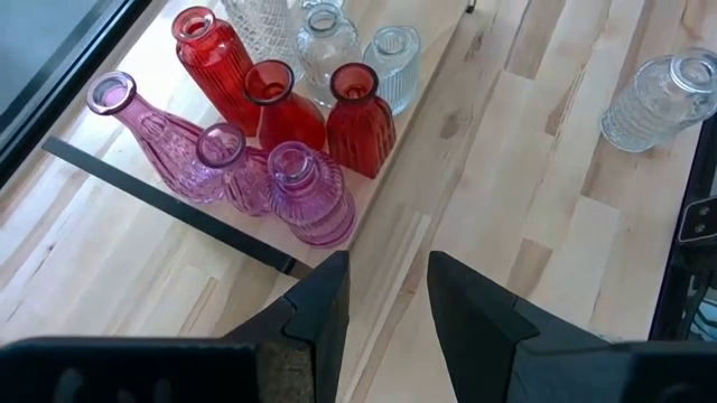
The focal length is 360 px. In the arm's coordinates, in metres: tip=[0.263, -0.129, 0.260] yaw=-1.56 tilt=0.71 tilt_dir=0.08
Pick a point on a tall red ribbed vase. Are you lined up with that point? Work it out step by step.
Tall red ribbed vase: at (213, 55)
Where the gripper would land if it went straight down: (389, 319)
Offset right in the image ≈ -0.134 m
Offset up in the image ≈ 0.192 m
Image right, in the arm's axes = (cos(yaw), sin(yaw)) = (cos(-1.56), sin(-1.56)) = (0.011, -1.000)
Image up, in the arm's axes = (-sin(yaw), cos(yaw)) = (1.000, 0.011)
Move = offset right × image right + offset up × image up = -0.134 × (0.011, -1.000) + 0.192 × (1.000, 0.011) = (0.191, 0.136) m
New position = tip + move = (0.263, -0.129) + (0.191, 0.136) = (0.454, 0.007) m
Distance to move = √(0.191² + 0.136²) = 0.234 m
Lined up (within 0.02 m)? 0.234 ≥ 0.02, so no
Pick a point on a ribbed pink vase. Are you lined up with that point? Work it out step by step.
Ribbed pink vase: at (225, 152)
Where the gripper would land if it went straight down: (389, 319)
Offset right in the image ≈ -0.115 m
Offset up in the image ≈ 0.107 m
Image right, in the arm's axes = (cos(yaw), sin(yaw)) = (cos(-1.56), sin(-1.56)) = (0.011, -1.000)
Image up, in the arm's axes = (-sin(yaw), cos(yaw)) = (1.000, 0.011)
Move = offset right × image right + offset up × image up = -0.115 × (0.011, -1.000) + 0.107 × (1.000, 0.011) = (0.106, 0.116) m
New position = tip + move = (0.263, -0.129) + (0.106, 0.116) = (0.369, -0.013) m
Distance to move = √(0.106² + 0.116²) = 0.157 m
Lined up (within 0.02 m)? 0.157 ≥ 0.02, so no
